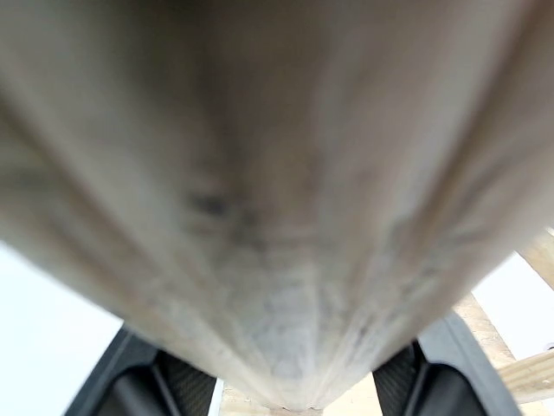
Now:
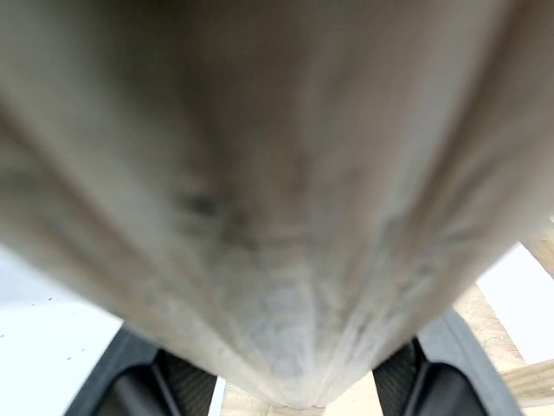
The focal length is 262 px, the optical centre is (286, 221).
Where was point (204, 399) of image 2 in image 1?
on the gripper
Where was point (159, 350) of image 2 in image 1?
on the gripper
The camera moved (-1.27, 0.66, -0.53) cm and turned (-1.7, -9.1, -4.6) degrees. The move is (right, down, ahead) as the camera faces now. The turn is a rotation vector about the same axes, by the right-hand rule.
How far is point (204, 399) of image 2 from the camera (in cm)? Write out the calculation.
In image 1: it moves with the camera, so can't triangulate
Estimated depth ≈ 7.2 cm
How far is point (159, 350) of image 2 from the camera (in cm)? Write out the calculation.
In image 1: it moves with the camera, so can't triangulate
Estimated depth ≈ 5.6 cm
